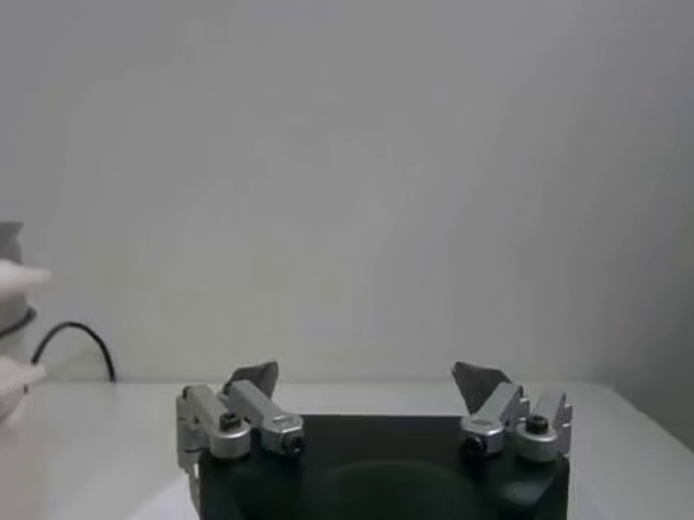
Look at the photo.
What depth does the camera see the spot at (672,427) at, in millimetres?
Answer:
568 millimetres
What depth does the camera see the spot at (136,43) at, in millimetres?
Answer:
559 millimetres
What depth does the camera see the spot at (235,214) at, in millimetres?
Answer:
571 millimetres
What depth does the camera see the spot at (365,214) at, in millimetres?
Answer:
556 millimetres
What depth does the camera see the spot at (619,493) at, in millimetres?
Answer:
352 millimetres
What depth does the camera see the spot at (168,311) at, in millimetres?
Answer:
592 millimetres
